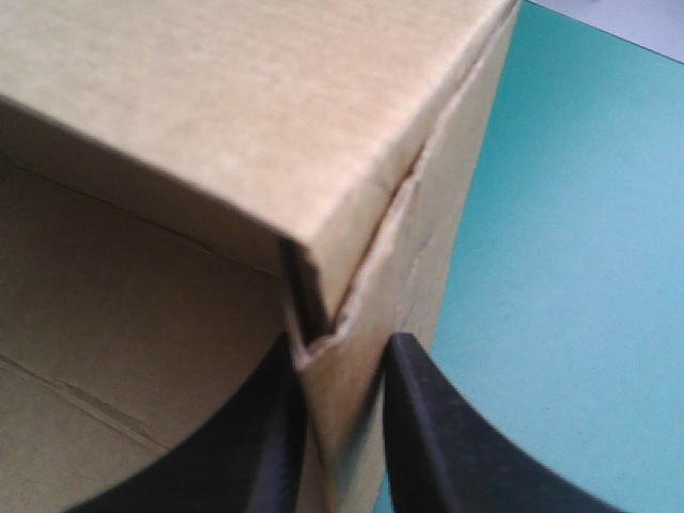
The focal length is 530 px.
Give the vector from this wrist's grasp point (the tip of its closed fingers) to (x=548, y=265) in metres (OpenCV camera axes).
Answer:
(0.110, -0.014, 0.161)

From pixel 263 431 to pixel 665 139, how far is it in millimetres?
339

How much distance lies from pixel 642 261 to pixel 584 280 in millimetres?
35

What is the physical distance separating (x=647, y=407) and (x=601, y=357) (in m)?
0.028

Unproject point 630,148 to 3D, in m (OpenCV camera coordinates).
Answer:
(0.177, -0.051, 0.326)

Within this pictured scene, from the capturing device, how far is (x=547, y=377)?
0.250 meters

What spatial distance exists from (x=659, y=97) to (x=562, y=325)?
18.6 cm

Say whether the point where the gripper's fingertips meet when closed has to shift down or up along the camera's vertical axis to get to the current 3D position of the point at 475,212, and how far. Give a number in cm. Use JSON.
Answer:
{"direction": "up", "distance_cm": 4.3}

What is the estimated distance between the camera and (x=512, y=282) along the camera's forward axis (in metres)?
0.278

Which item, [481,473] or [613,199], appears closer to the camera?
[481,473]

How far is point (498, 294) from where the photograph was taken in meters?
0.275

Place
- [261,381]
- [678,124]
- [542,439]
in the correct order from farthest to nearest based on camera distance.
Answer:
[678,124] → [542,439] → [261,381]

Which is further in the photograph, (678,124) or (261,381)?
(678,124)

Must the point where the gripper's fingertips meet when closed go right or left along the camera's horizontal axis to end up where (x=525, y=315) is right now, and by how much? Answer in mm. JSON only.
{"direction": "right", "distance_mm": 92}

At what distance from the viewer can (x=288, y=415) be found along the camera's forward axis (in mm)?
87

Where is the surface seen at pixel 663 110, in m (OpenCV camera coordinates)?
(0.207, -0.078, 0.342)

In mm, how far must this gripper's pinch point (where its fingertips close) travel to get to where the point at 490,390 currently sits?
149

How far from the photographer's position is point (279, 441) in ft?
0.255

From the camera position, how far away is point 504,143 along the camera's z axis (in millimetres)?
332

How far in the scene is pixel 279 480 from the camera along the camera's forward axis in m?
0.076

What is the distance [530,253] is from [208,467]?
250 millimetres

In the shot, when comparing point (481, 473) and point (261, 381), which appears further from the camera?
point (261, 381)

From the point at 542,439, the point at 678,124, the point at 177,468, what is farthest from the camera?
the point at 678,124

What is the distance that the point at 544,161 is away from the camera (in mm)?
323

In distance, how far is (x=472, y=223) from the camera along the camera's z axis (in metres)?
0.300

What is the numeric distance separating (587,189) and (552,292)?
74mm

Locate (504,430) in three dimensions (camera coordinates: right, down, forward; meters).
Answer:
(0.073, 0.089, 0.238)
